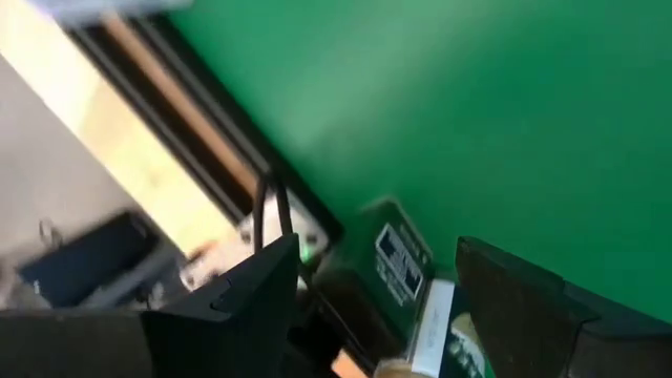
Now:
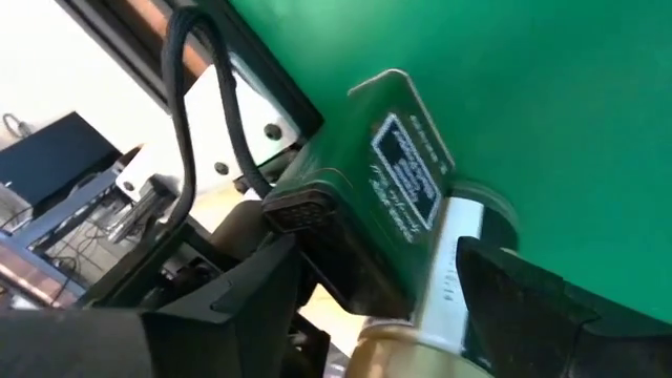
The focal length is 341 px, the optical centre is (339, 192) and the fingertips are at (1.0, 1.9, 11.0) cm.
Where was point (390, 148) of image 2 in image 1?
[386, 246]
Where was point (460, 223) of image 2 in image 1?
[439, 296]
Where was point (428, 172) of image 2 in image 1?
[413, 261]
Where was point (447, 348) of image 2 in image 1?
[431, 376]
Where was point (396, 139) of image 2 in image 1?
[390, 240]
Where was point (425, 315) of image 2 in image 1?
[415, 356]
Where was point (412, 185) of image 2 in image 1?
[402, 269]
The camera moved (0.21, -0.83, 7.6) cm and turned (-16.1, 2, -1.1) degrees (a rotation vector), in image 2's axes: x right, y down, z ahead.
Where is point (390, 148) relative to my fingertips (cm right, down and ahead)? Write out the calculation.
Same point in image 1: (386, 246)
Lens distortion: small
Without the rotation = (386, 246) rotated by (16.1, -2, 1.1) degrees = (374, 150)
Disparity in x = 374 - 390 = -16 px
Pixels from centre = 374 - 339 = 35 px
Depth = (focal length * move right - pixels from centre * move ahead) / disparity = (341 * 0.21 - 35 * 7.6) / (-16) = (71.61 - 266) / (-16) = -194.39 / (-16) = 12.1 cm
Right of the camera = (x - centre x) * depth / focal length = (390 - 339) * 12.1 / 341 = 1.8 cm
Down from the camera = (y - centre y) * depth / focal length = (148 - 192) * 12.1 / 341 = -1.6 cm
Offset = (right, down, depth) - fingertips = (1.8, -1.6, 12.1) - (1.0, 1.9, 11.0) = (0.8, -3.5, 1.1) cm
Between the fingers? no
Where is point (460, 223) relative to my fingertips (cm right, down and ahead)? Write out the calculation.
Same point in image 1: (439, 296)
Lens distortion: small
Without the rotation = (439, 296) rotated by (16.1, -2, 1.1) degrees = (421, 198)
Disparity in x = 421 - 460 = -39 px
Pixels from centre = 421 - 339 = 82 px
Depth = (focal length * move right - pixels from centre * move ahead) / disparity = (341 * 0.21 - 82 * 7.6) / (-39) = (71.61 - 623.2) / (-39) = -551.59 / (-39) = 14.1 cm
Right of the camera = (x - centre x) * depth / focal length = (460 - 339) * 14.1 / 341 = 5.0 cm
Down from the camera = (y - centre y) * depth / focal length = (223 - 192) * 14.1 / 341 = 1.3 cm
Offset = (right, down, depth) - fingertips = (5.0, 1.3, 14.1) - (1.0, 1.9, 11.0) = (4.0, -0.6, 3.1) cm
Between the fingers? no
